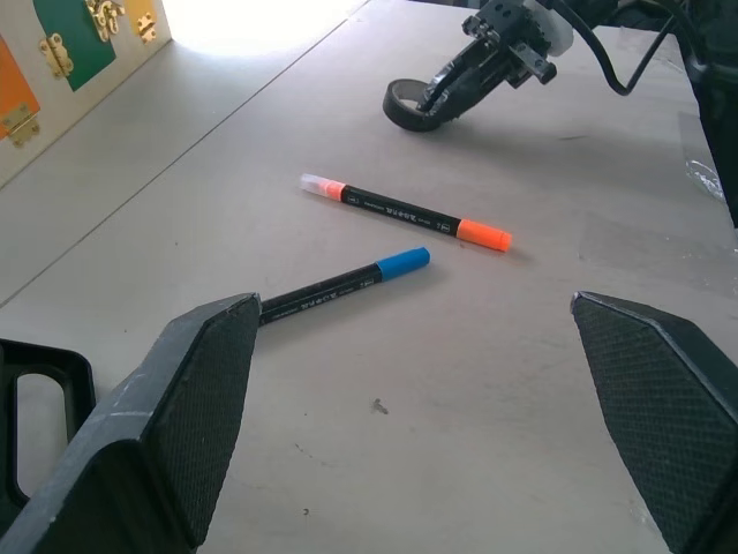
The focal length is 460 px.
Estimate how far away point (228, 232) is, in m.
0.281
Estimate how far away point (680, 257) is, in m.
0.276
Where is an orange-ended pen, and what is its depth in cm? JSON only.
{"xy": [467, 230], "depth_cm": 27.8}
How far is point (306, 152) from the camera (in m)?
0.345
